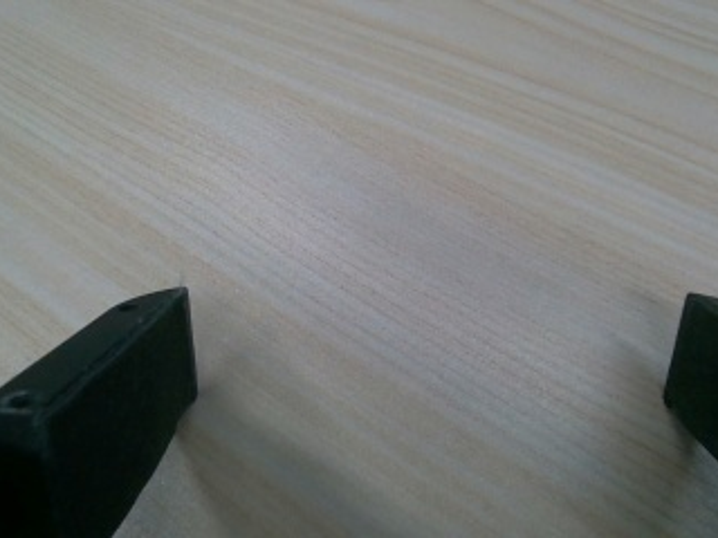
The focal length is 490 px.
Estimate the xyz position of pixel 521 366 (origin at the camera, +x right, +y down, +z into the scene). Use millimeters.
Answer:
(34, 20, 99)

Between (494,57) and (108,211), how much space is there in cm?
11.3

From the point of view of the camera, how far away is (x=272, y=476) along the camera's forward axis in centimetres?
9.2

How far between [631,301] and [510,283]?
0.03 metres

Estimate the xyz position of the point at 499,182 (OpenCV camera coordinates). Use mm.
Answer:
(35, -22, 120)

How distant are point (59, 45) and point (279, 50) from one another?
6.6 centimetres

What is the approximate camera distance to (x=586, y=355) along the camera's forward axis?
99mm

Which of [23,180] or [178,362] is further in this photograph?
[23,180]

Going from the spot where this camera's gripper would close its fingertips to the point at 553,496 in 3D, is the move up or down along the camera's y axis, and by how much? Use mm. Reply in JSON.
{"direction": "down", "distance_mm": 35}

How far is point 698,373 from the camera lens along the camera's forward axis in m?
0.07

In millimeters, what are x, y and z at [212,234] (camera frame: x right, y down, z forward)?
(-34, -8, 117)

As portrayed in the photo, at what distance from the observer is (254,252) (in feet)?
0.37

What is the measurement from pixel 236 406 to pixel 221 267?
32 mm

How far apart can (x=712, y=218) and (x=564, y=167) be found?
0.04 meters

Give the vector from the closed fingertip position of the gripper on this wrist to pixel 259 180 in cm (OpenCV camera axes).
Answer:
(-3.9, -2.9, 1.1)

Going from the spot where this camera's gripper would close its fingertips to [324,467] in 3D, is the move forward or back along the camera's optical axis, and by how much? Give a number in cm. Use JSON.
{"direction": "back", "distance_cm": 2.0}

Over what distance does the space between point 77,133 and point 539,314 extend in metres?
0.13

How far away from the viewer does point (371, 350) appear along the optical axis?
102 mm

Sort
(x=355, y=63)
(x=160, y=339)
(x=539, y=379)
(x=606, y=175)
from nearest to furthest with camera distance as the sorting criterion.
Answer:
(x=160, y=339) → (x=539, y=379) → (x=606, y=175) → (x=355, y=63)

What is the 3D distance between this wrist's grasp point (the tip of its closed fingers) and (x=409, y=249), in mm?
11

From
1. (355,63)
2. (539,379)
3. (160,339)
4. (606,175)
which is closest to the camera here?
(160,339)

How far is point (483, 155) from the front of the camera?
0.12 m

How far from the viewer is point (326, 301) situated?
0.352 ft

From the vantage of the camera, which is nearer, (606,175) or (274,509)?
(274,509)

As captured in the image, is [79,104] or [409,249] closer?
[409,249]

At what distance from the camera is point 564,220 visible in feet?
0.38

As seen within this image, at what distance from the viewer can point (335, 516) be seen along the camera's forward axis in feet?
0.29
